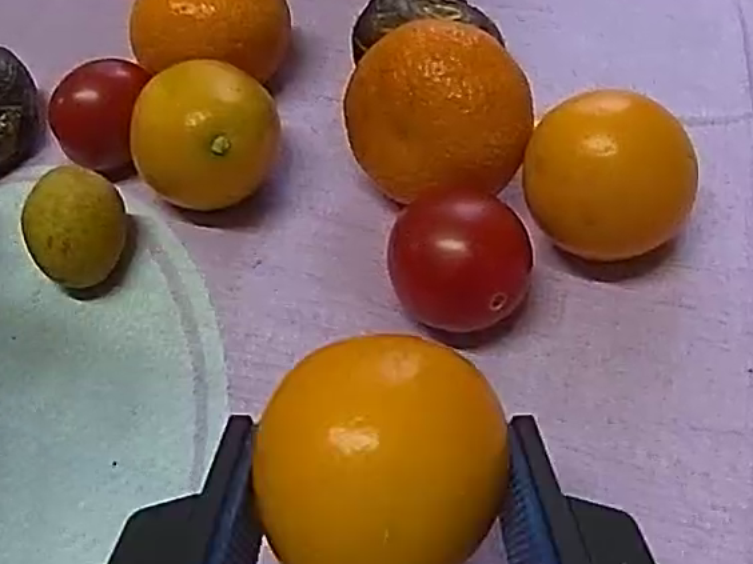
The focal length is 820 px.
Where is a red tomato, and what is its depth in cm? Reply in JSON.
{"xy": [457, 247], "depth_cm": 16.1}
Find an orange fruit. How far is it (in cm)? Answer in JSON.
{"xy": [382, 434], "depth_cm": 10.0}
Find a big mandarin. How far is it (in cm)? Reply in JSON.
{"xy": [204, 0], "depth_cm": 21.1}
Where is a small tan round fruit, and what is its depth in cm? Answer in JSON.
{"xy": [71, 211], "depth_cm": 18.0}
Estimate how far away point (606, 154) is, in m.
0.16
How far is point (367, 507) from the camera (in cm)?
9.8
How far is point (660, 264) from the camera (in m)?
0.18
